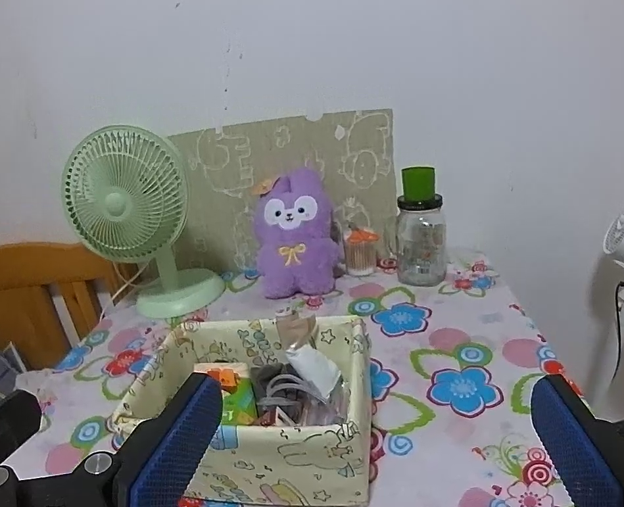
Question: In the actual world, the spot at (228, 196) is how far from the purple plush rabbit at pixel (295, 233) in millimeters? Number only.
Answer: 194

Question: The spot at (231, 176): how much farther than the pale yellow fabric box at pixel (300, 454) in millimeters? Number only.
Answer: 505

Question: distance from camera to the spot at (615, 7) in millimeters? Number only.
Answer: 543

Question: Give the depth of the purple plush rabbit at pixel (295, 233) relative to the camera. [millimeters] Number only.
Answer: 665

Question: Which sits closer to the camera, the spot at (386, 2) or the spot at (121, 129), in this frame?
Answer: spot at (121, 129)

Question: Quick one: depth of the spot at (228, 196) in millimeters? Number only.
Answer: 778

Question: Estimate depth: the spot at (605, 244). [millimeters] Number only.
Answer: 636

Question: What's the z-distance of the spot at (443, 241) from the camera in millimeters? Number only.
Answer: 627

